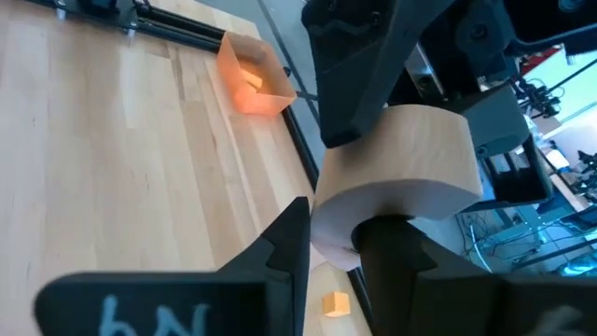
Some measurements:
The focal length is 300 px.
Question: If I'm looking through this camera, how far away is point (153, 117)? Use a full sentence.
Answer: Point (153, 117) lies at roughly 50.7cm from the camera.

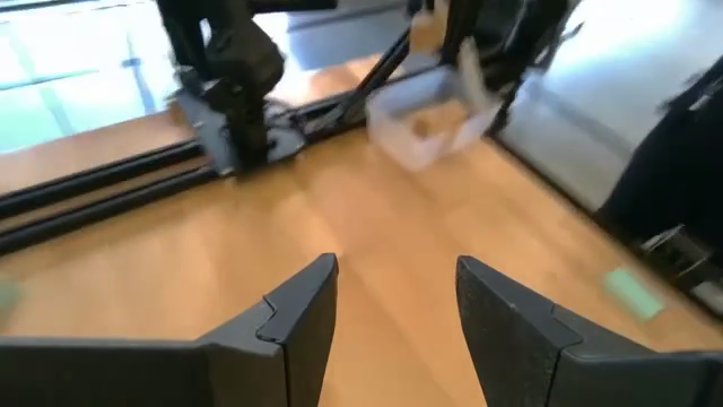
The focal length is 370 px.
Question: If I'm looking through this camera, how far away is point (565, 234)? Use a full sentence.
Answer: Point (565, 234) lies at roughly 52.2cm from the camera.

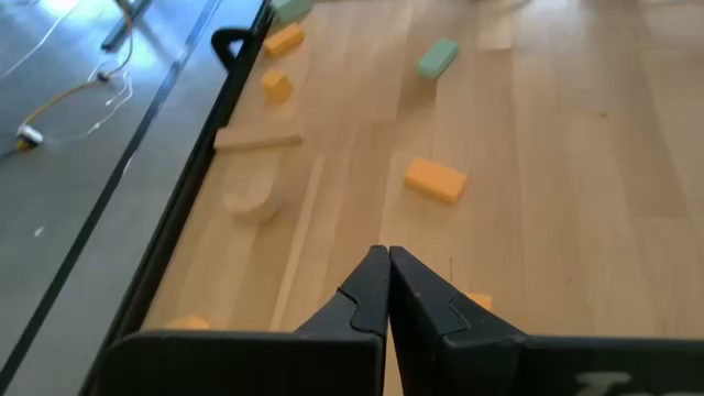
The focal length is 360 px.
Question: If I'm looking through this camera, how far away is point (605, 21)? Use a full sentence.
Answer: Point (605, 21) lies at roughly 46.9cm from the camera.

